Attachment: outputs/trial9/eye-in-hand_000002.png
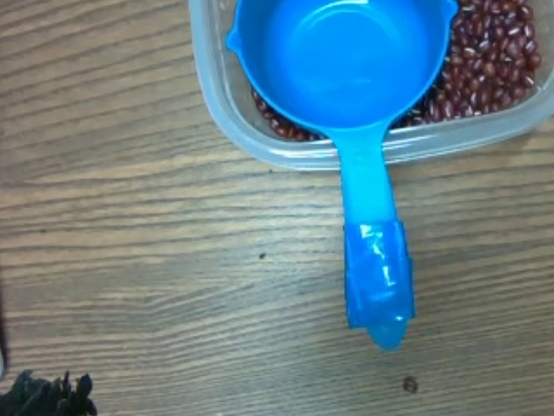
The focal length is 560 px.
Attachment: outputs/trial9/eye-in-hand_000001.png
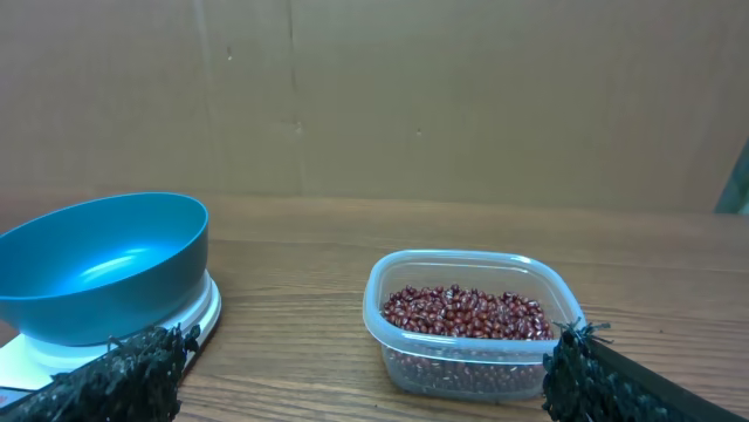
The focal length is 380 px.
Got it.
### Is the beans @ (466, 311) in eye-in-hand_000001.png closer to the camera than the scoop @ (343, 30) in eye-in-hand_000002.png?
no

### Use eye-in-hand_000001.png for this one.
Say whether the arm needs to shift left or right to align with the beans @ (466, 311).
right

